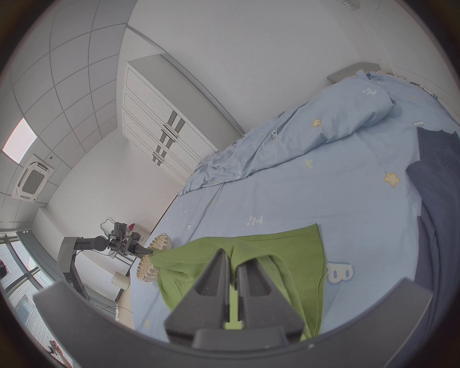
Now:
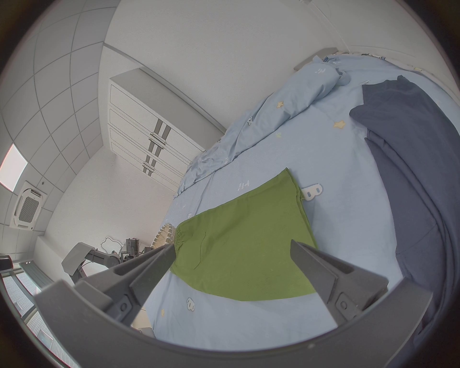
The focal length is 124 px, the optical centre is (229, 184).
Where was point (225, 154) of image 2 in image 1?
[239, 167]
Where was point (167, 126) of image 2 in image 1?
[181, 119]
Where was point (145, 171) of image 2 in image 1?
[154, 160]
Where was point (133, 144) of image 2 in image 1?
[145, 132]
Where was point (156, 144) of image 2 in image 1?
[168, 136]
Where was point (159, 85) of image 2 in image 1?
[179, 75]
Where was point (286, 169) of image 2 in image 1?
[316, 225]
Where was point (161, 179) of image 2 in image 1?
[170, 170]
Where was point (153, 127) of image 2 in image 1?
[167, 118]
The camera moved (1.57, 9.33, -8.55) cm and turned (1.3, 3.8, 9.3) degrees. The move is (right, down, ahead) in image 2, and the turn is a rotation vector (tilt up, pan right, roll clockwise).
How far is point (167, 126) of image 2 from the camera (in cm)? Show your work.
In image 1: (181, 119)
Lens distortion: too large to triangulate
Depth by eye ~ 123.2 cm
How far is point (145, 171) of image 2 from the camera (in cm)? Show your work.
In image 1: (154, 160)
Lens distortion: too large to triangulate
Depth by eye ~ 216.3 cm
